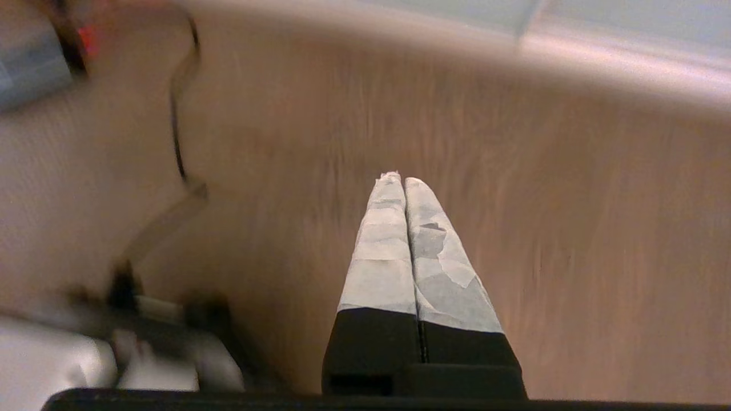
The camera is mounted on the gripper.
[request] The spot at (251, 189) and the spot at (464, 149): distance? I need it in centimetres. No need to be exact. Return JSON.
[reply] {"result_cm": 45}
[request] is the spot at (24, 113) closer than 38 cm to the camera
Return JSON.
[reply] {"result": false}
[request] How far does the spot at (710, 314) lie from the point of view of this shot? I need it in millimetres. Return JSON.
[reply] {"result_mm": 695}
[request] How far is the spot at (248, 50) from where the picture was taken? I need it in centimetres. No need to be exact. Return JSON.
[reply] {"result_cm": 81}
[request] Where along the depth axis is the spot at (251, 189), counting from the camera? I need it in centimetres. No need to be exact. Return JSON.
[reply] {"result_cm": 77}
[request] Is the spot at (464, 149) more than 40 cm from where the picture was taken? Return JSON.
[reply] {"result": true}
